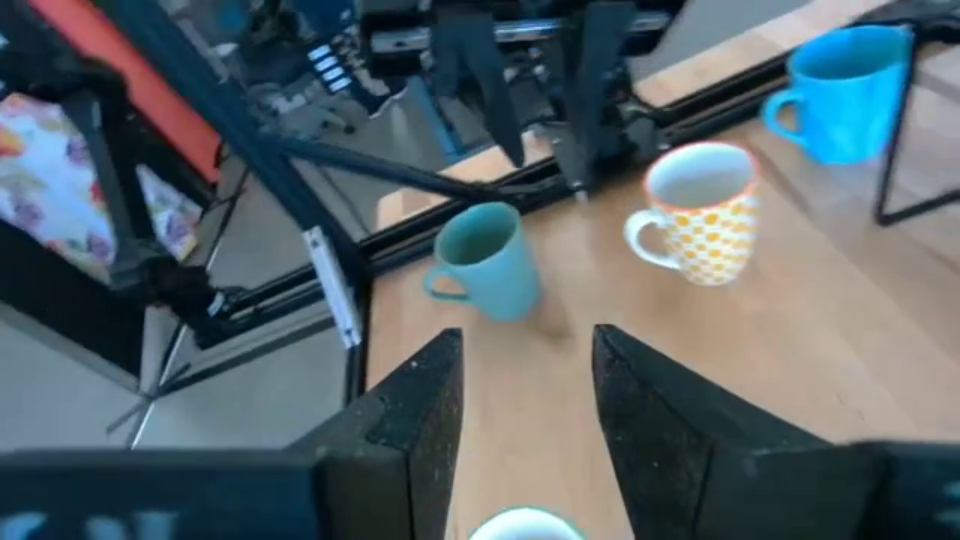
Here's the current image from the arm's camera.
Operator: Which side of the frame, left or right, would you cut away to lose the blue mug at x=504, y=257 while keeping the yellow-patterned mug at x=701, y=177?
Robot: Left.
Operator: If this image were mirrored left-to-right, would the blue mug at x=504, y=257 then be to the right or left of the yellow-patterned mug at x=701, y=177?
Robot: Right.
